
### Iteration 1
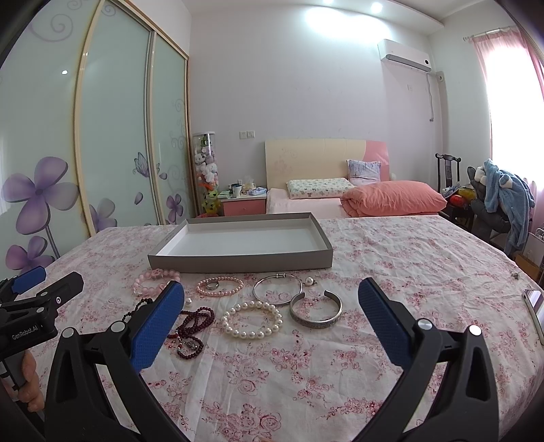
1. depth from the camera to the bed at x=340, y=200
164.5 centimeters
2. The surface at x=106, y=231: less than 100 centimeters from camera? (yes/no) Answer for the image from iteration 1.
yes
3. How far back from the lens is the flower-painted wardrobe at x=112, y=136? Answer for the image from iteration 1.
96.6 centimeters

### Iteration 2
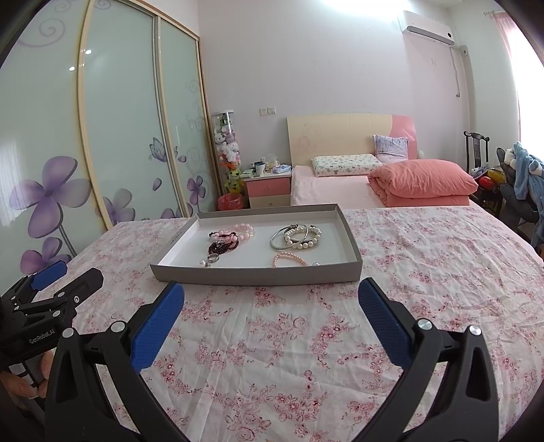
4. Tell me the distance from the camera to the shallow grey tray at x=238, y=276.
27.5 centimeters
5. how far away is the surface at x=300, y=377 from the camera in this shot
15.5 centimeters
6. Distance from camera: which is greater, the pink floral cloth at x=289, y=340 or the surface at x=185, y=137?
the surface at x=185, y=137
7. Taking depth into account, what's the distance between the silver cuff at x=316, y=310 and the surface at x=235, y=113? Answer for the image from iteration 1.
234.0 centimeters
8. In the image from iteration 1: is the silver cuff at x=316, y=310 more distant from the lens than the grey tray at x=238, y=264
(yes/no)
no
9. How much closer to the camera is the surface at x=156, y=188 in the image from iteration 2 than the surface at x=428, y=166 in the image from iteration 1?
92.3 centimeters
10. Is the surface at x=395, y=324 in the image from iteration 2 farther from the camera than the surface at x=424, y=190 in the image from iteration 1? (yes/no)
no
